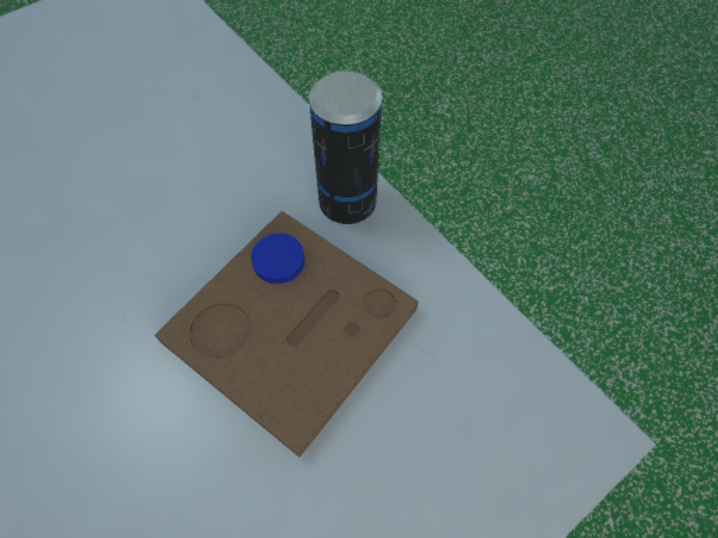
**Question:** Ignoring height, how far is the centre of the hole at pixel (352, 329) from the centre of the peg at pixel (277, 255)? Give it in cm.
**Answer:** roughly 8.8 centimeters

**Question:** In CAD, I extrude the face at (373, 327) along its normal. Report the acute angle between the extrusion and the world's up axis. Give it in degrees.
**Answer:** roughly 0°

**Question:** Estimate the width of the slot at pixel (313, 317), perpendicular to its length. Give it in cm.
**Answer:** roughly 1.1 centimeters

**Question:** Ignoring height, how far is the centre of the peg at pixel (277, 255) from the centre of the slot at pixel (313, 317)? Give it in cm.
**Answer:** roughly 6.0 centimeters

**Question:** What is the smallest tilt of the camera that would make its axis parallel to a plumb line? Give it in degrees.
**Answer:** roughly 30°

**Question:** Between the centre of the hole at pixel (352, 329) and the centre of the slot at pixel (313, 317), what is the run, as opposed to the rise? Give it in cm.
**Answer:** roughly 3.3 centimeters

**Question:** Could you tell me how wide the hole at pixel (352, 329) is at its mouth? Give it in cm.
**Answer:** roughly 1.1 centimeters

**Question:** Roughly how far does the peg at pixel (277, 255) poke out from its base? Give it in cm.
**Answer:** roughly 1.0 centimeters

